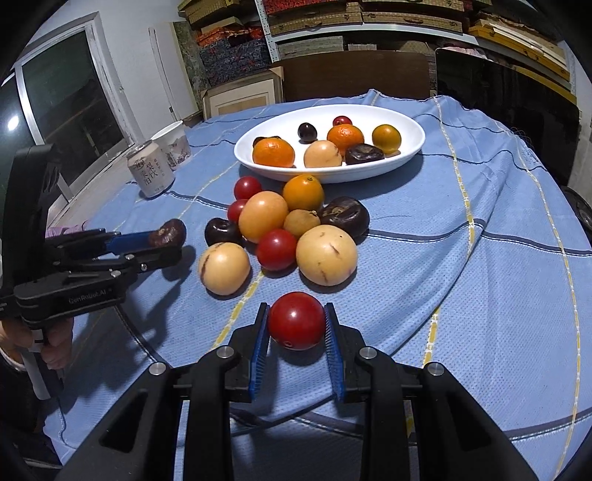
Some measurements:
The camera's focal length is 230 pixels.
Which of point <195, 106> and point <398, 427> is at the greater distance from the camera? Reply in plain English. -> In terms of distance to the camera, between point <195, 106> and point <398, 427> the larger belongs to point <195, 106>.
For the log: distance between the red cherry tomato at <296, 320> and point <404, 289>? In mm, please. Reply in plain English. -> The straight-line distance between the red cherry tomato at <296, 320> and point <404, 289> is 82mm.
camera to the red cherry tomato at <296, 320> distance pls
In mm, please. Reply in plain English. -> Looking through the camera, the red cherry tomato at <296, 320> is about 102mm away.
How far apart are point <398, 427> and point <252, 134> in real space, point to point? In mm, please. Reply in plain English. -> The Euclidean distance from point <398, 427> to point <252, 134> measures 374mm.
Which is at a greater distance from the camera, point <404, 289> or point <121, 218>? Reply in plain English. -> Of point <404, 289> and point <121, 218>, the more remote from the camera is point <121, 218>.
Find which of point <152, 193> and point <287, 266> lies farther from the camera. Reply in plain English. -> Of point <152, 193> and point <287, 266>, the more remote from the camera is point <152, 193>.
